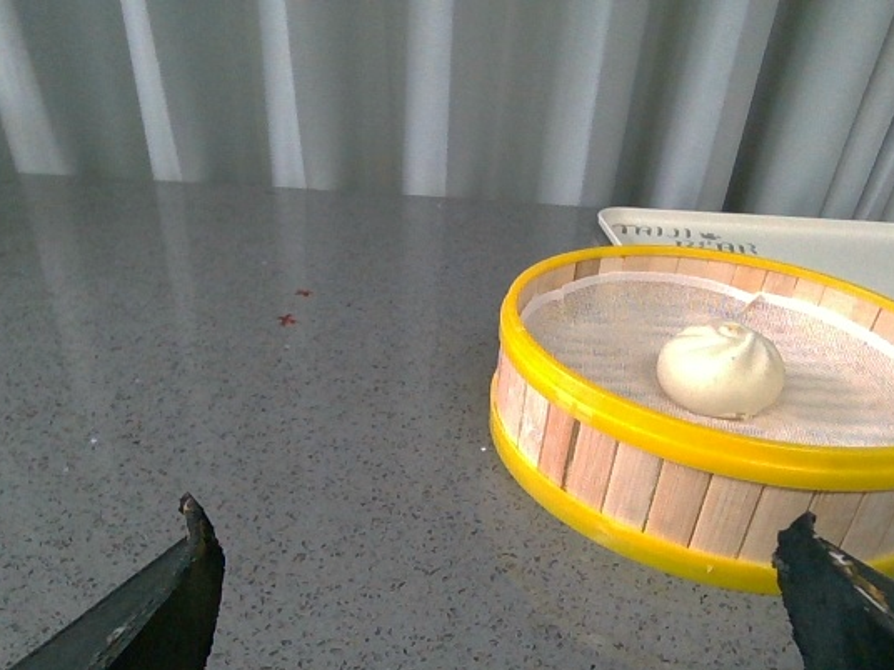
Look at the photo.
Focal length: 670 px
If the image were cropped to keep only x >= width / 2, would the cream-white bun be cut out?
No
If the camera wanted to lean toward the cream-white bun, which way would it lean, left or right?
Right
